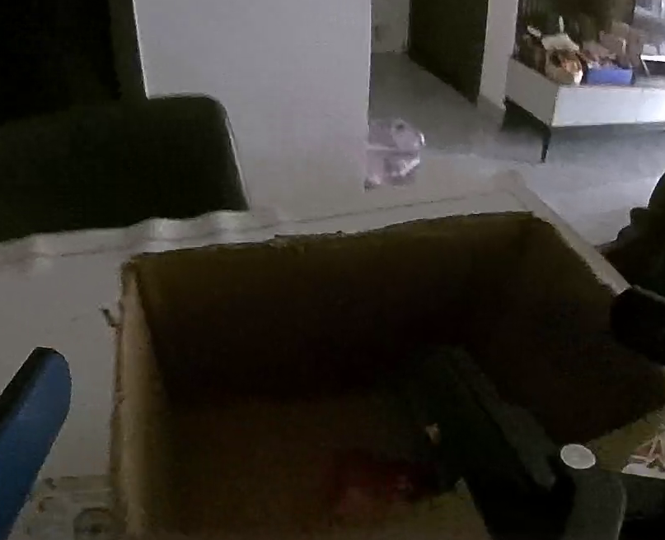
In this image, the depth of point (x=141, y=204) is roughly 52.5cm.
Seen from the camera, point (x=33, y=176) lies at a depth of 47.9cm.
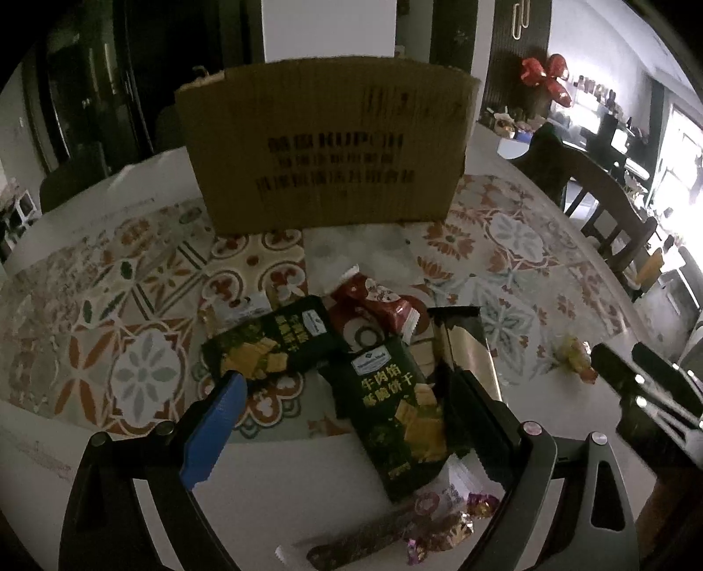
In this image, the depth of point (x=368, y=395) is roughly 13.1cm.
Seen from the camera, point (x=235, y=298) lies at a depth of 19.3cm.
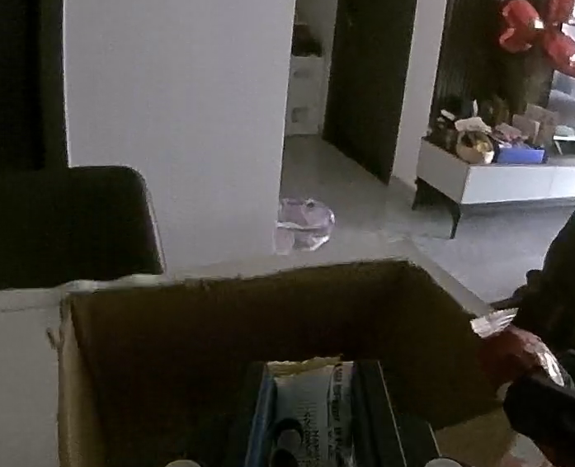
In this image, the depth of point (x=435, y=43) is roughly 233.7cm.
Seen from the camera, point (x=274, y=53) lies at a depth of 128.2cm.
